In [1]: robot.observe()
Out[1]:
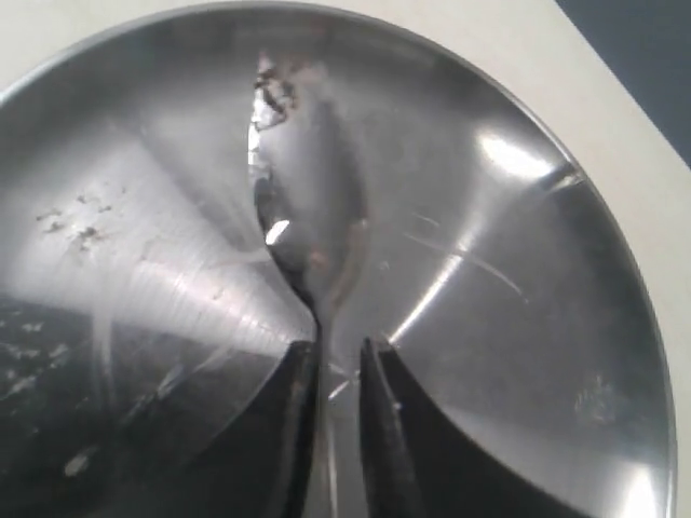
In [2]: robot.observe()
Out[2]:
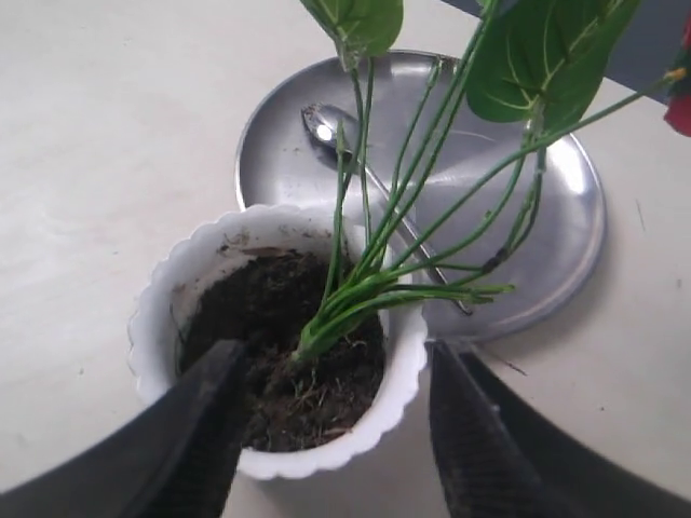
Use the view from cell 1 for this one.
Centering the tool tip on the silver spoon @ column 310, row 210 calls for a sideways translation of 1.0 cm left.
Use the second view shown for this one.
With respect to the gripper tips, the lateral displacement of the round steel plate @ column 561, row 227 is 15.5 cm right.
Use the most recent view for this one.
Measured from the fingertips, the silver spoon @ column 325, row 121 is 30.4 cm away.
